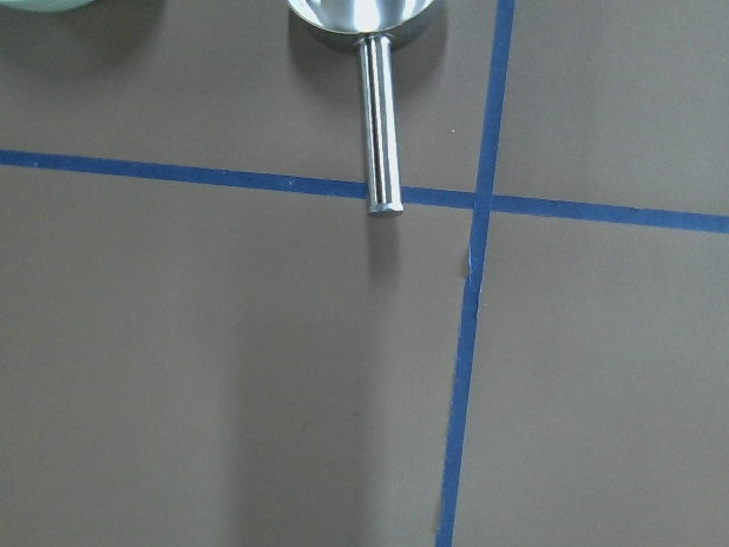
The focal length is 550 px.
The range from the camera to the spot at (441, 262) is 13.0 inches.
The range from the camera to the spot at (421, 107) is 13.0 inches.
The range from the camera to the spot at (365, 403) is 13.2 inches.
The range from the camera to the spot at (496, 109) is 12.8 inches.
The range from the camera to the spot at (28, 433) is 14.2 inches.
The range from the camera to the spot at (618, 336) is 12.6 inches.
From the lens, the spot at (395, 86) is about 13.0 inches away.
